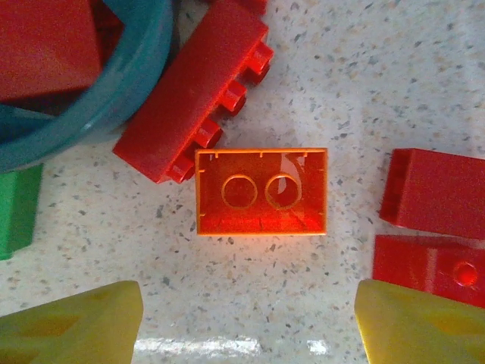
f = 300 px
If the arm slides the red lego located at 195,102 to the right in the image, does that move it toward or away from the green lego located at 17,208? away from
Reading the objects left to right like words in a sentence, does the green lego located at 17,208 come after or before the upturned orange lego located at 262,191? before
